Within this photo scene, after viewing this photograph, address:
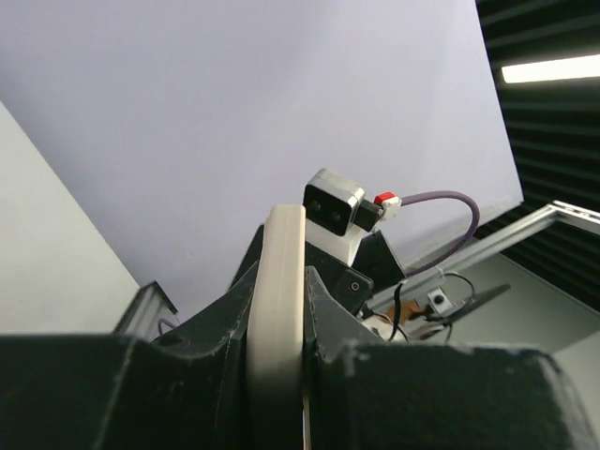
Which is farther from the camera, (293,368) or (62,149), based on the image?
(62,149)

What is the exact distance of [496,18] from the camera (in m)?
2.44

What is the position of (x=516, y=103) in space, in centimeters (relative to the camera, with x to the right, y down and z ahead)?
(167.5, -96.4, 280.1)

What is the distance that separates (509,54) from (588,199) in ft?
3.82

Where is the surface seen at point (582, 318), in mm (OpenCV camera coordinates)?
(2252, 705, 2881)

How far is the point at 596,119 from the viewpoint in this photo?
2250mm

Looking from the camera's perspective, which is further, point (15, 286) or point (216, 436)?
point (15, 286)

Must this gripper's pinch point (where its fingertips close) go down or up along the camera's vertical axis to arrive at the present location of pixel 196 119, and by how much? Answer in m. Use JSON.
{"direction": "up", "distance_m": 0.238}

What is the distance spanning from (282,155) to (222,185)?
0.478ft

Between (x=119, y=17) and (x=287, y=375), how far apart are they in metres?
0.78

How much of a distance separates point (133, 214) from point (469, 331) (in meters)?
3.05

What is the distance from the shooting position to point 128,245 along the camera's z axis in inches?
31.02

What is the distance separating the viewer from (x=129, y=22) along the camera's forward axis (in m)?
0.67

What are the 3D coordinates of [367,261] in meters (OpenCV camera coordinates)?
(0.065, 0.030, 0.347)

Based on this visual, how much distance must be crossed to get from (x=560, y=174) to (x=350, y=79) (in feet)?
8.83

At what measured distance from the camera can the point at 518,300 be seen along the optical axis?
10.549 ft

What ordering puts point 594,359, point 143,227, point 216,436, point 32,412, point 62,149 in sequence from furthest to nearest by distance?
1. point 594,359
2. point 143,227
3. point 62,149
4. point 216,436
5. point 32,412

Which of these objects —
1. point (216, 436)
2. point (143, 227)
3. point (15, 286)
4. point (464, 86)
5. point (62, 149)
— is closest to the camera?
point (216, 436)

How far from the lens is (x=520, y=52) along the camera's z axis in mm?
2473

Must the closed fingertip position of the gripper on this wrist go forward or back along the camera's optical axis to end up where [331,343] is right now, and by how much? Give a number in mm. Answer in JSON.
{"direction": "back", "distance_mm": 76}

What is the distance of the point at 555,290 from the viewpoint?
10.489 feet

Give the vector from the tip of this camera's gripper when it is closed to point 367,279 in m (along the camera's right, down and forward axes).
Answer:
(0.055, 0.020, 0.120)

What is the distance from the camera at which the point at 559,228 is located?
2997mm

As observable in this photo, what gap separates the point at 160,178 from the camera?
2.499 feet

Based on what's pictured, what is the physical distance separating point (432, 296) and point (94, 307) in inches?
27.78

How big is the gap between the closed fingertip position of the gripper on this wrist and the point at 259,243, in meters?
0.14

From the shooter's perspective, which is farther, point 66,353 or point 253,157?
point 253,157
